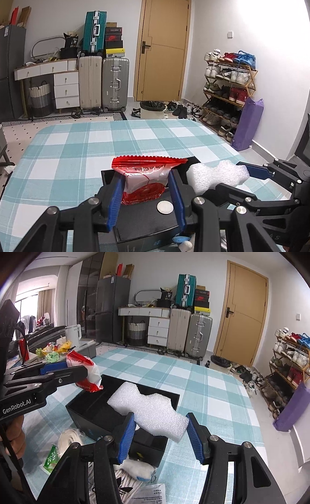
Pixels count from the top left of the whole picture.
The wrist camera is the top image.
I want to know how far point [266, 165] is from the foam near [215, 177]. I need it in inches. Just the number.

3.4

Which sits in front relative to the camera, the foam near [215, 177] or the bench near [73, 156]?

foam

Is distance camera to the silver coin near [165, 207] smaller than 4 inches?

no

Tell me the distance between the camera and the black box near [148, 223]. I need it in inches. Just the number.

7.7

Which of point [119, 89] and point [238, 108] is at the front, depth-wise?

point [238, 108]

Can you measure the black box near [148, 223] to point [238, 108]? I need it in inches. Just the number.

66.3

Is distance camera to point [226, 79] smaller than 23 inches?

no

